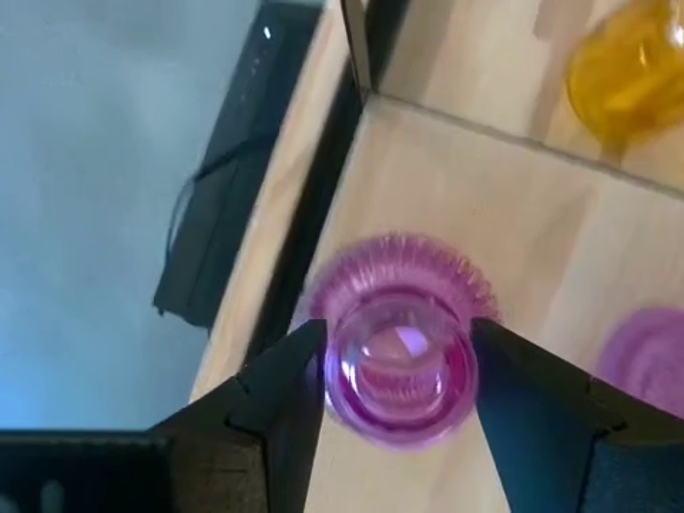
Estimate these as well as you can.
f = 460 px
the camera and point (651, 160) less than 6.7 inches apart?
No

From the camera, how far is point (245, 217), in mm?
562 millimetres, roughly.

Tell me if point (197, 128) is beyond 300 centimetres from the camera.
No

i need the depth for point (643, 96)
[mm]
Close to 200 millimetres.

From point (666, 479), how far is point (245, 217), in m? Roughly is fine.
Roughly 0.54 metres.

